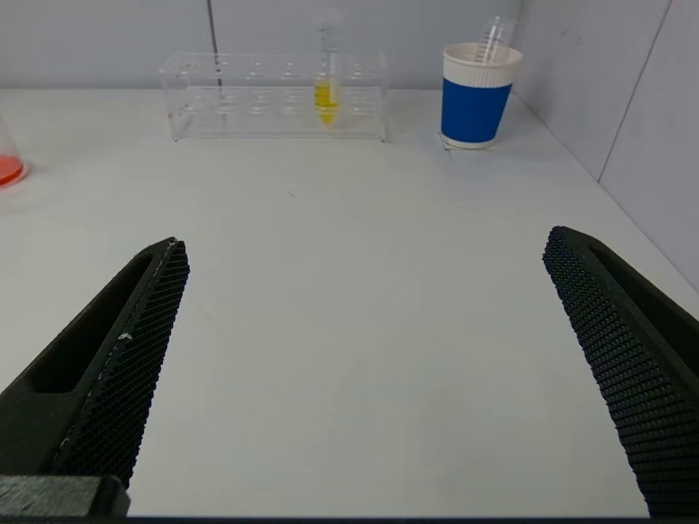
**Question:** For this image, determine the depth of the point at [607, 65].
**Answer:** approx. 17.6 inches

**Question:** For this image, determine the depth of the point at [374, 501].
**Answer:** approx. 8.4 inches

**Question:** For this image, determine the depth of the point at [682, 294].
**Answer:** approx. 13.3 inches

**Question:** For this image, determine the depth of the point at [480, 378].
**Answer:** approx. 10.7 inches

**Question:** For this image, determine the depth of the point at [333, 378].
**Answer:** approx. 10.6 inches

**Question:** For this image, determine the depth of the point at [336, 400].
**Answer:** approx. 10.1 inches

